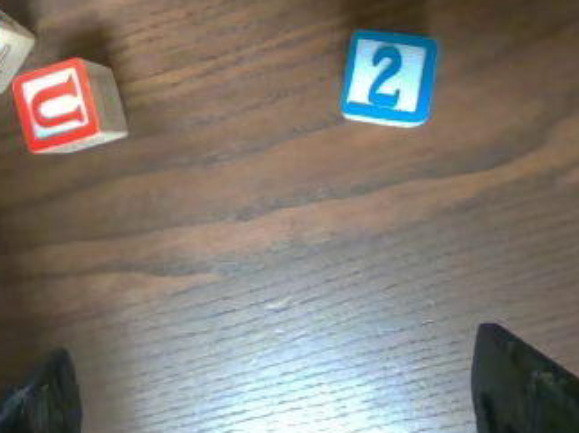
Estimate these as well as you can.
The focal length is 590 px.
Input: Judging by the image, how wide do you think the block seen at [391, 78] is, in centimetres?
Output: 2.9 cm wide.
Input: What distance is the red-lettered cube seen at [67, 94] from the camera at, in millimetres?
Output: 220 mm, roughly.
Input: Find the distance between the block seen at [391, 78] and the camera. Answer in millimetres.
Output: The block seen at [391, 78] sits about 202 mm away.
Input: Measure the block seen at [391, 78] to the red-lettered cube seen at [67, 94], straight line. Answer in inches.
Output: Looks like 4.7 in.
